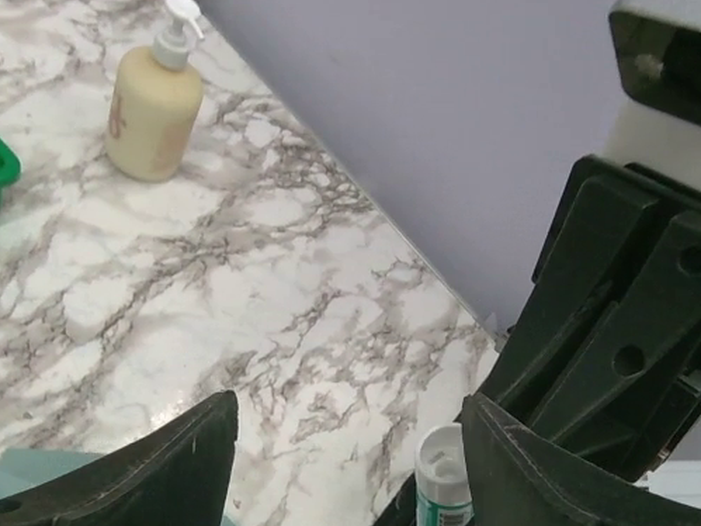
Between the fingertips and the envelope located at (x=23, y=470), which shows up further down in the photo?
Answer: The envelope located at (x=23, y=470) is further down in the photo.
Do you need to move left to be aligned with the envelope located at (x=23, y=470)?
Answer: yes
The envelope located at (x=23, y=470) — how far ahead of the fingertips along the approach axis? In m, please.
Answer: About 0.107 metres, forward only.
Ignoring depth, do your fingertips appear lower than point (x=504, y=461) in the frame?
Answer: No.
